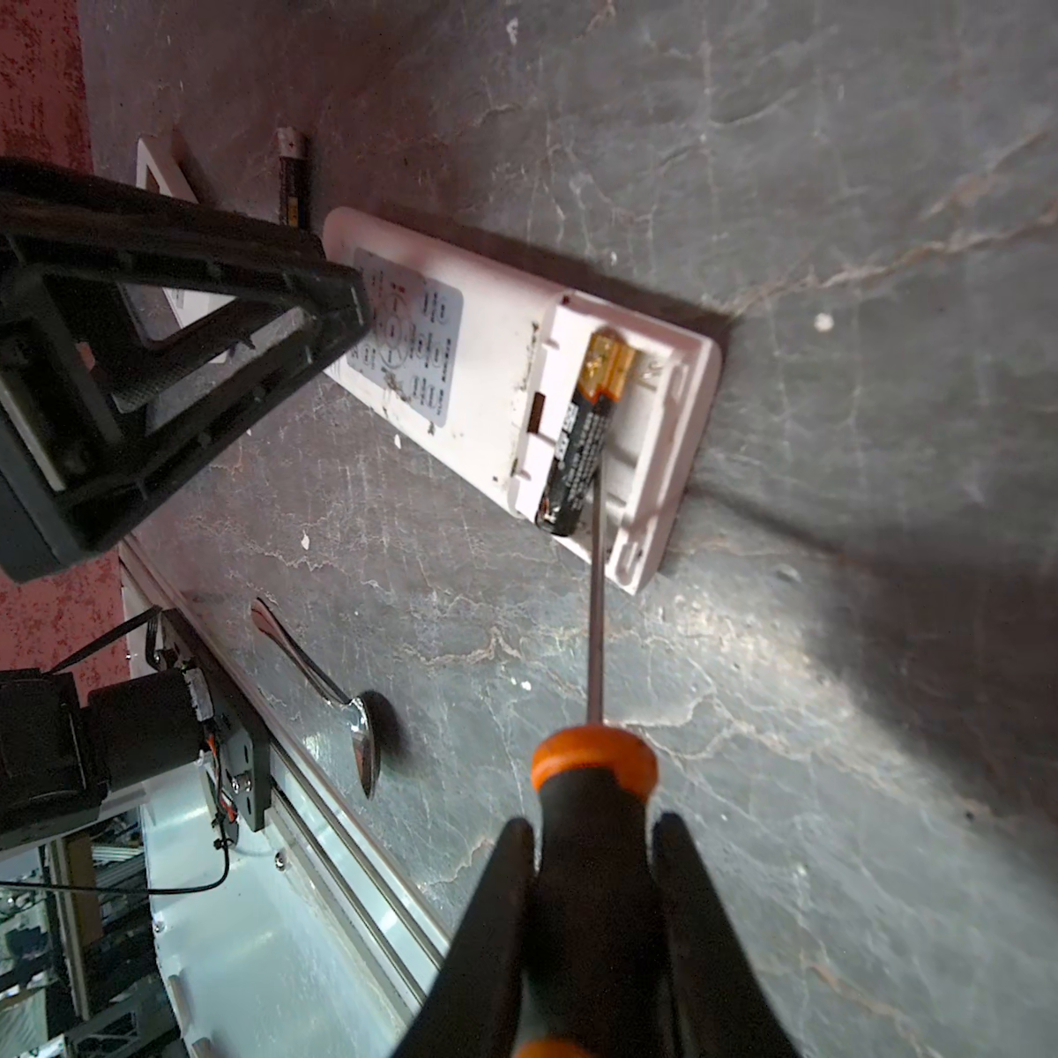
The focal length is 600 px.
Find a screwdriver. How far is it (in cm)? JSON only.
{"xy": [595, 949], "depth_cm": 6.9}
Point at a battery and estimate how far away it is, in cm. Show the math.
Pixel: (607, 365)
Opposite edges: (550, 532), (617, 334)
Size in the image = √((617 - 550)² + (532 - 334)²) = 209 px
Actual size ≈ 4.7 cm
Depth = focal length · actual size / size in the image = 600 · 4.7 / 209 = 13.5 cm
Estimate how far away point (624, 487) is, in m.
0.14
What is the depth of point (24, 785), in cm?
31.0
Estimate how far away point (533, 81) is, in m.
0.15
